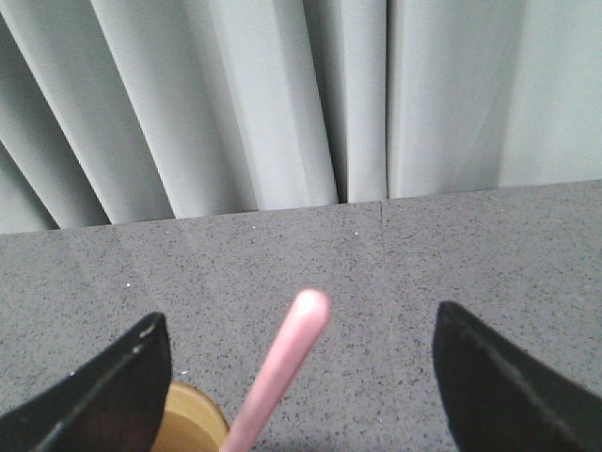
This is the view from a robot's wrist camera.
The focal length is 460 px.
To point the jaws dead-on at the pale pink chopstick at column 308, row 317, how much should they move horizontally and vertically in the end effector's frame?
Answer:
0.1 centimetres to the left and 1.5 centimetres up, roughly.
